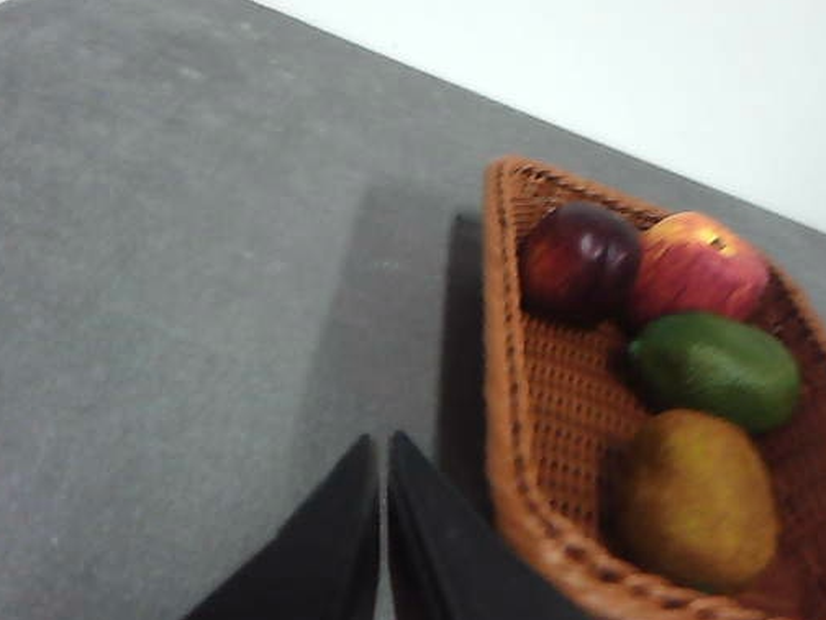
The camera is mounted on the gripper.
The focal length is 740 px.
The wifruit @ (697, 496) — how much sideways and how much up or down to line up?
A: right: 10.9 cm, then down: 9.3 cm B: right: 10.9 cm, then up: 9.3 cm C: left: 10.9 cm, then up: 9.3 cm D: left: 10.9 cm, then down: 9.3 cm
A
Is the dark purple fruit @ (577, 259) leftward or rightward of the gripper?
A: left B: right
B
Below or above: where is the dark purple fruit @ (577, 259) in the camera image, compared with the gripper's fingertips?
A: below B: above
B
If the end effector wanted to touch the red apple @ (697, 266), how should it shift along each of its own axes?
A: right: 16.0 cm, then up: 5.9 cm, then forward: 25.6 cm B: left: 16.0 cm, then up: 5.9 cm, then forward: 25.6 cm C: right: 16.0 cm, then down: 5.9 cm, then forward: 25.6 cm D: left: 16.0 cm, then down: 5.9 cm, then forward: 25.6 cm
C
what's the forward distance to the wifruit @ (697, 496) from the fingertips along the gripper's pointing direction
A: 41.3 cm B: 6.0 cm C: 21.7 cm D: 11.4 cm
D
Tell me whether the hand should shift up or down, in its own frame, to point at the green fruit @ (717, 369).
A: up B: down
B
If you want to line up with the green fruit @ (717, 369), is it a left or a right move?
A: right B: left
A
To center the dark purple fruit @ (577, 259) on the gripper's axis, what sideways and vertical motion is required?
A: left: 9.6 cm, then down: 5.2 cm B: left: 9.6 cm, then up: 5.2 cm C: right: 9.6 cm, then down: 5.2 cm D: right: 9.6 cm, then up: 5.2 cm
C
